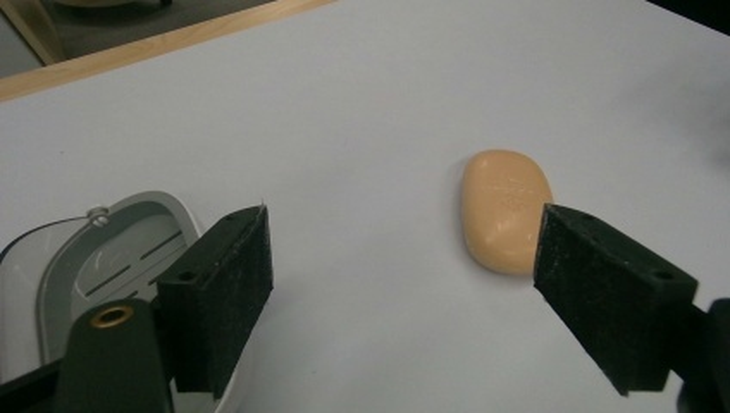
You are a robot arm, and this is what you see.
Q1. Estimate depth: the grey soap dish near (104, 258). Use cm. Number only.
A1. 19.0

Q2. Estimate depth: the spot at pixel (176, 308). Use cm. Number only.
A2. 6.5

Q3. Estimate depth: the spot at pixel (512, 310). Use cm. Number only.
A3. 21.0

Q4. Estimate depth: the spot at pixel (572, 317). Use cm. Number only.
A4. 8.4

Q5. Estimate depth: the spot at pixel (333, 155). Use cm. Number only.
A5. 27.9

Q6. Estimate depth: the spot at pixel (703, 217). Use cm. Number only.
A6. 24.9

